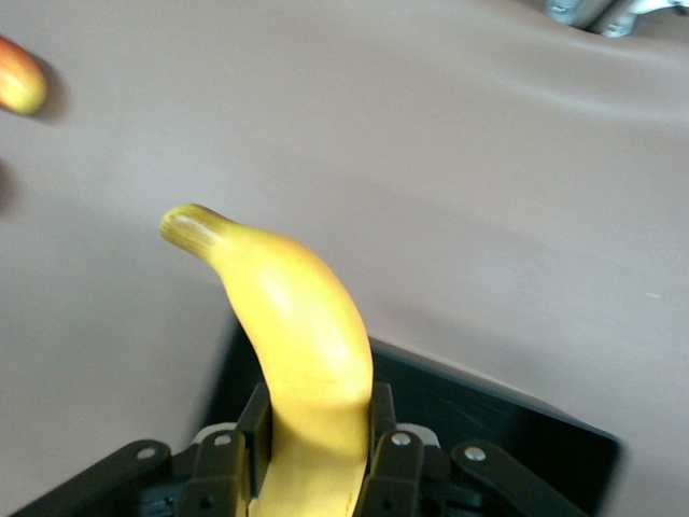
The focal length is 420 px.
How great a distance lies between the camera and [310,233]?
0.422 m

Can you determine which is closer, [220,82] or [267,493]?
[267,493]

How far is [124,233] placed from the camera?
1.408ft

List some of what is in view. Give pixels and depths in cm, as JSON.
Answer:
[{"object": "red-and-yellow fruit", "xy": [19, 87], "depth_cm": 39.5}, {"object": "banana", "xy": [303, 335], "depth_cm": 14.6}]

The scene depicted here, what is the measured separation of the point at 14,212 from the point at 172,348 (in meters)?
0.220

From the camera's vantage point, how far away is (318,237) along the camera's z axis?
0.421m

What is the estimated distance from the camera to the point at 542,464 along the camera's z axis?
0.406 meters

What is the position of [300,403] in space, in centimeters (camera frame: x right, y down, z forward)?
(-1.7, 5.0, 14.8)

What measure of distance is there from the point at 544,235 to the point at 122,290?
43.3cm

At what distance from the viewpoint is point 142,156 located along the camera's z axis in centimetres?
42.9

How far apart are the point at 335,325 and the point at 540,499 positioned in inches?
3.12

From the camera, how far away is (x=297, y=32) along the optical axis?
422 mm

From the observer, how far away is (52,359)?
0.432 metres

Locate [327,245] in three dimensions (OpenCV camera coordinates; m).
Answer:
(-0.020, -0.018, 0.421)

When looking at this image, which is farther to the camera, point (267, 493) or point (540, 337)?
point (540, 337)

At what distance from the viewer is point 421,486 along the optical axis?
99 millimetres

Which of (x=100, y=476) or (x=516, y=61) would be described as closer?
(x=100, y=476)

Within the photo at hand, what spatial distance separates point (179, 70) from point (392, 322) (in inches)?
13.31
